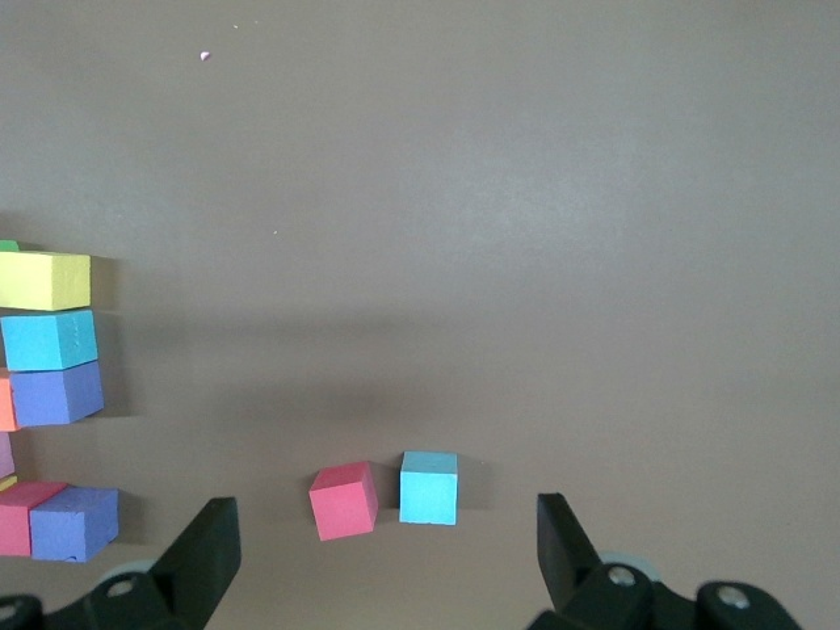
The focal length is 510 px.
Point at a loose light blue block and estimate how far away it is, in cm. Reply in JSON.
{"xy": [429, 487], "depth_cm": 54.6}
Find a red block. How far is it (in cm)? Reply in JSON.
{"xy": [344, 499], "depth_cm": 54.9}
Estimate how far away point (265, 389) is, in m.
0.594
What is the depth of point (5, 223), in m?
0.579
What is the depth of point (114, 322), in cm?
59.0
